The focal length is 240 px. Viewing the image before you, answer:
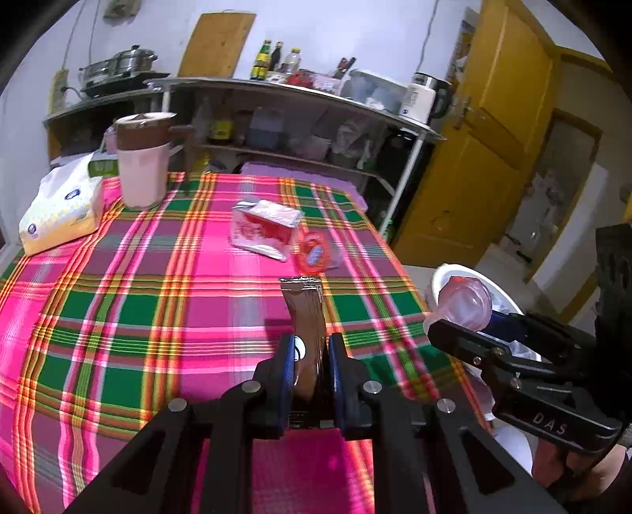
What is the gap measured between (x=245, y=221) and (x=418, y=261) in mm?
1267

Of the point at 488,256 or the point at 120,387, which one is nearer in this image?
the point at 120,387

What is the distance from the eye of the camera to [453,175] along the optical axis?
3.165ft

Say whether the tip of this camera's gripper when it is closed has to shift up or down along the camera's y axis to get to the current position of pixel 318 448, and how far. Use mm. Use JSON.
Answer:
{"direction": "down", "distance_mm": 83}

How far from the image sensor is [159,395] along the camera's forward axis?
0.132 meters

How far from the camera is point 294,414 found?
0.324 feet

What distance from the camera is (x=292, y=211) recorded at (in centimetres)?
26.1

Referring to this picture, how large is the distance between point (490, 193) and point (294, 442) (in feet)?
4.971

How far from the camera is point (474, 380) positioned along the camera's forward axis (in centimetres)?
21.7

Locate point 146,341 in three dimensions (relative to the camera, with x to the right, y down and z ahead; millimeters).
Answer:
(-135, 53, 158)

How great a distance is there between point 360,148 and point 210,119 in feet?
2.474

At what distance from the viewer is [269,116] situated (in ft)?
3.095

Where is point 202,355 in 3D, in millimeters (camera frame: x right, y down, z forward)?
(-86, 61, 168)

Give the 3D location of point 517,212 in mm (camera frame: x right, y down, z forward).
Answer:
(2525, -785, 2130)

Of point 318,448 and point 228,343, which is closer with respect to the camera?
point 318,448

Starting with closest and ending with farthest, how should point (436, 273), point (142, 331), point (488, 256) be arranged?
point (142, 331) < point (436, 273) < point (488, 256)

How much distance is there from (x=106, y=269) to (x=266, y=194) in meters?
0.283

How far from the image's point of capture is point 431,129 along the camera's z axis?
78.5 centimetres

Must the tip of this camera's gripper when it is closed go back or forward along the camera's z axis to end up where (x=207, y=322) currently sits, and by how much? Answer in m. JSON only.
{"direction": "forward", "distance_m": 0.062}

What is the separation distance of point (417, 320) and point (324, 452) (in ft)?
0.595

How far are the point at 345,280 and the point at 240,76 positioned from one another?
1243 millimetres

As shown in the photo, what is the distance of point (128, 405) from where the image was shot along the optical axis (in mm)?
116

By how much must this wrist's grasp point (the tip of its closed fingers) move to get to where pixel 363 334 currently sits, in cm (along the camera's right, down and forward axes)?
(4.8, 2.1, 9.5)

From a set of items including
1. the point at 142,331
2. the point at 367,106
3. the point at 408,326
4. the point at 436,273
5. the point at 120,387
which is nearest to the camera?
the point at 120,387

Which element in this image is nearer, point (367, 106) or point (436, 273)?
point (436, 273)

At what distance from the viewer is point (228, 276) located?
23.7 centimetres

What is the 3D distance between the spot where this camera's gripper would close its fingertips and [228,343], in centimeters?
8.8
